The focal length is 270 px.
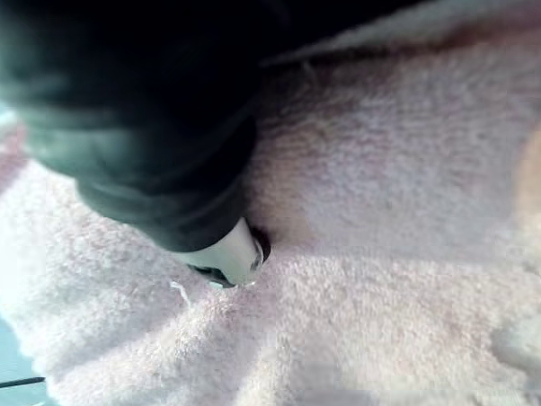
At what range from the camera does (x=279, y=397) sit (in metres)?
0.105

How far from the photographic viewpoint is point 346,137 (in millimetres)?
72

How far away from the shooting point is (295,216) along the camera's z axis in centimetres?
8.5

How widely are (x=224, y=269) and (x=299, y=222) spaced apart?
0.091 ft

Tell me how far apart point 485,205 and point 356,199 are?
32 mm

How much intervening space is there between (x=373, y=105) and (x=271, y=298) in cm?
7.3

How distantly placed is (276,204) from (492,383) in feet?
0.311

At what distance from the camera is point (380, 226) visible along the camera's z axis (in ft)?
0.259

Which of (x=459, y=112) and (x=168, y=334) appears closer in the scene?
(x=459, y=112)

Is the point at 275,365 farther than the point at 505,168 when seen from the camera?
Yes

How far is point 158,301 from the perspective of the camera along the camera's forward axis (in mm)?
102

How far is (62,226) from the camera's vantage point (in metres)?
0.090

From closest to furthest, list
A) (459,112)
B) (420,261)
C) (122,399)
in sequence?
(459,112) → (420,261) → (122,399)

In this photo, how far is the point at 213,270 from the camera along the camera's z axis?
0.083 m

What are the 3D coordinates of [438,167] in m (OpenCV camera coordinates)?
(0.042, -0.009, 0.069)

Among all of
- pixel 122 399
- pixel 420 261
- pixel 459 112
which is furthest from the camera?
pixel 122 399

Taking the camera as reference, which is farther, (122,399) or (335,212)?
(122,399)

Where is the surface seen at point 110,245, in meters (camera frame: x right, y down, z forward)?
(-0.054, 0.015, 0.091)

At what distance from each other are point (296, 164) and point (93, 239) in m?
0.072

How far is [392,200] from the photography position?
2.93 inches

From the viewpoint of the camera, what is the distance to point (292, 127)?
0.248ft

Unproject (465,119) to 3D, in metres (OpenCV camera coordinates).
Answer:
(0.045, -0.020, 0.064)

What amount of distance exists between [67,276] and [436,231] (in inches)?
4.79
